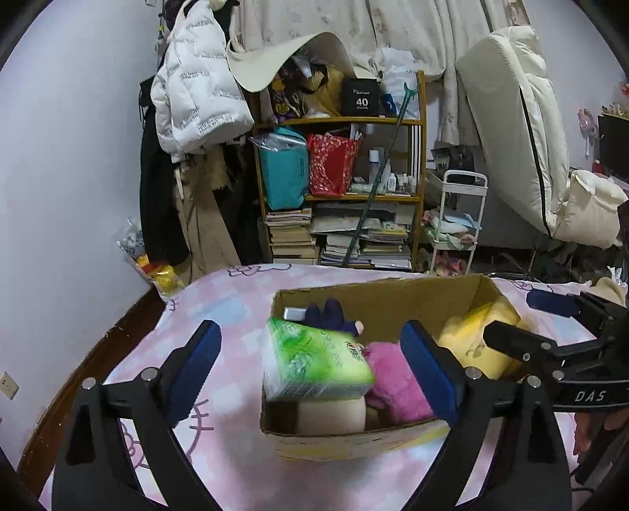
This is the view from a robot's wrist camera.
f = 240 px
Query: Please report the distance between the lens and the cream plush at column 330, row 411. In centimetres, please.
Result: About 15.0 centimetres
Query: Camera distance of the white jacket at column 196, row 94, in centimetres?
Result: About 53.4 centimetres
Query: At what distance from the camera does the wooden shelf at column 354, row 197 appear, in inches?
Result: About 37.8 inches
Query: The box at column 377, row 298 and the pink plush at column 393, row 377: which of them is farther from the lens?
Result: The box
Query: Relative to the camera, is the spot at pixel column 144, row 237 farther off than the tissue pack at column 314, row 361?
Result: Yes
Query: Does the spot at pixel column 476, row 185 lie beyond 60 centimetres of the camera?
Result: Yes
